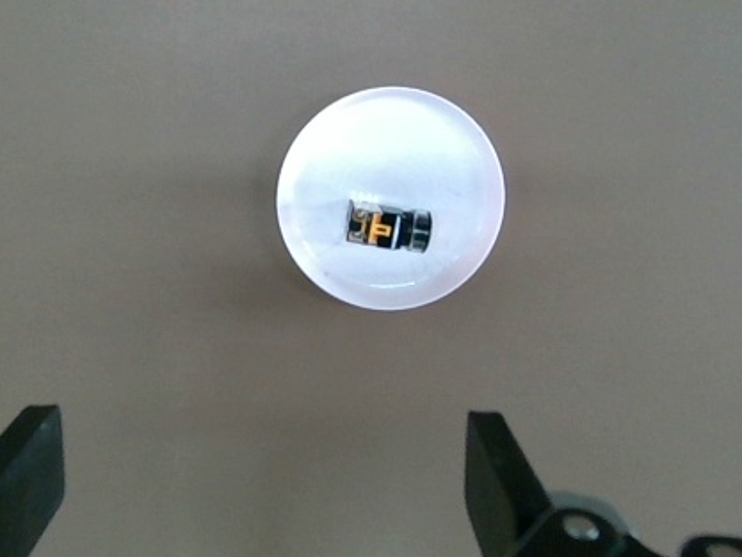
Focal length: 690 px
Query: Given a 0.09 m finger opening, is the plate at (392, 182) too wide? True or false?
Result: true
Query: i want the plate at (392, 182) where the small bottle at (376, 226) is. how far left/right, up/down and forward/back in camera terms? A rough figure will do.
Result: left by 0.02 m; down by 0.04 m; back by 0.03 m
